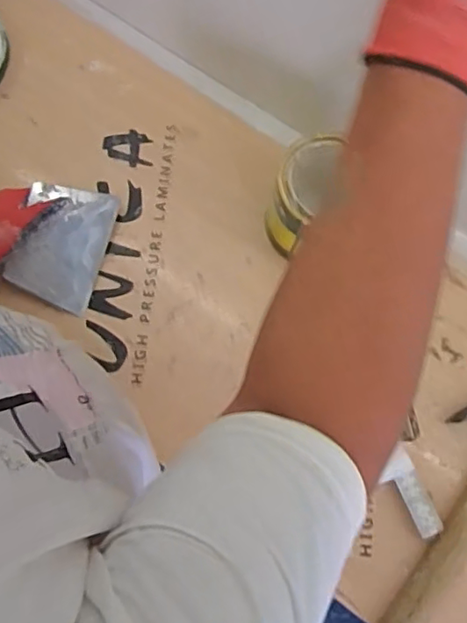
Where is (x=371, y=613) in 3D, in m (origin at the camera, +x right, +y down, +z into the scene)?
(0.137, 0.301, 0.638)

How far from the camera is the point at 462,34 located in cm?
27.9

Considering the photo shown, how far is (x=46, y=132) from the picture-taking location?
2.385 feet

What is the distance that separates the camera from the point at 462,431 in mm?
679

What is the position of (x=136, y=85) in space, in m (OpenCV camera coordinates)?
(-0.125, -0.292, 0.746)

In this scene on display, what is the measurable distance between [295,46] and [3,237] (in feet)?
1.30

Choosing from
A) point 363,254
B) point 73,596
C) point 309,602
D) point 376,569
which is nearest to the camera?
point 73,596

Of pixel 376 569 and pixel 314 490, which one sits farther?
pixel 376 569

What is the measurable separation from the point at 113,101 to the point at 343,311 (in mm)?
549

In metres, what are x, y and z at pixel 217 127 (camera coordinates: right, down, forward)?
(-0.021, -0.230, 0.732)

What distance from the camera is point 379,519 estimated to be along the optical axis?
65.3 centimetres

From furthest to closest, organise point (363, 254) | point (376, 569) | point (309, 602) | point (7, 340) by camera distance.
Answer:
point (376, 569) → point (7, 340) → point (363, 254) → point (309, 602)

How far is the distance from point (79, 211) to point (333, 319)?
17.36 inches

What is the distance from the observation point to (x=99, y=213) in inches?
26.86

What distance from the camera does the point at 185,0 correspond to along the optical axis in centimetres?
70.2

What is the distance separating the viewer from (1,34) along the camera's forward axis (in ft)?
2.41

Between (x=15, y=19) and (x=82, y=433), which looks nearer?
(x=82, y=433)

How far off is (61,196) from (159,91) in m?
0.20

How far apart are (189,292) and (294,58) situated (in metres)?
0.30

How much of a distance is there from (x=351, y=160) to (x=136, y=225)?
43.6 cm

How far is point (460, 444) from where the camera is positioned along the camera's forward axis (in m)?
0.67

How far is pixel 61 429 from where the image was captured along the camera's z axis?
1.244ft
